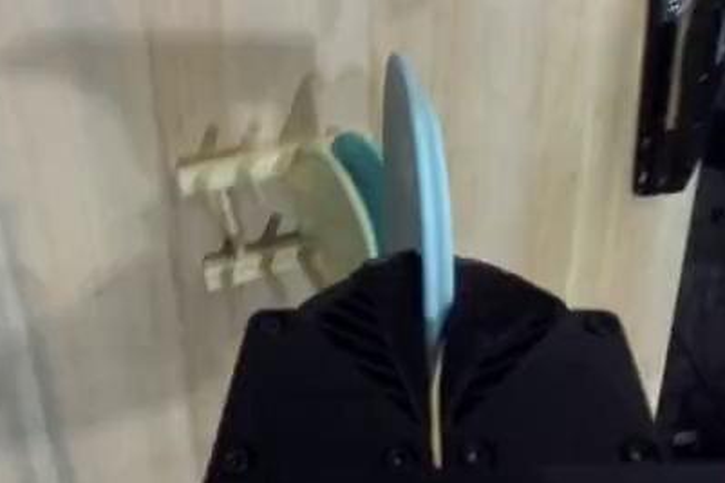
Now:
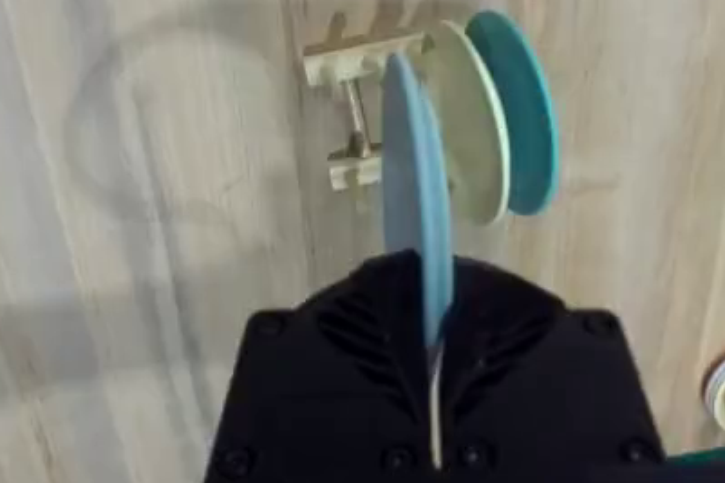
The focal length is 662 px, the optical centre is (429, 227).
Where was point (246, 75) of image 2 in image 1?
[119, 186]
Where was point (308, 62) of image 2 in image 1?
[182, 172]
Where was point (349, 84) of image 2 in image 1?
[223, 192]
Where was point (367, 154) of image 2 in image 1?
[242, 255]
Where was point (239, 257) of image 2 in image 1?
[111, 361]
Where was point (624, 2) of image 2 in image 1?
[470, 114]
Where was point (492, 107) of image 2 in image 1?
[360, 226]
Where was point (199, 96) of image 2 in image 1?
[70, 208]
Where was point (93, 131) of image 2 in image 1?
out of view
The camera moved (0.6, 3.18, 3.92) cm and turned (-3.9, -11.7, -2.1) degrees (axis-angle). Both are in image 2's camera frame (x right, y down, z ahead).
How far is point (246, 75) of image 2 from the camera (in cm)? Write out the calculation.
Same point in image 1: (119, 186)
Lens distortion: small
With the camera's turn undone = (119, 186) rotated by (3.9, 11.7, 2.1) degrees = (272, 137)
Parallax in y = 137 - 75 = 62 px
Pixels from centre = 137 - 227 = -90 px
Depth = (focal length * move down - pixels from centre * move ahead) / parallax = (662 * 3.18 - (-90) * 3.92) / 62 = (2105.16 - (-352.8)) / 62 = 2457.96 / 62 = 39.6 cm
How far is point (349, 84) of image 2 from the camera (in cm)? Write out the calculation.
Same point in image 1: (223, 192)
Lens distortion: small
With the camera's turn undone = (223, 192) rotated by (3.9, 11.7, 2.1) degrees = (366, 144)
Parallax in y = 144 - 84 = 60 px
Pixels from centre = 144 - 227 = -83 px
Depth = (focal length * move down - pixels from centre * move ahead) / parallax = (662 * 3.18 - (-83) * 3.92) / 60 = (2105.16 - (-325.36)) / 60 = 2430.52 / 60 = 40.5 cm
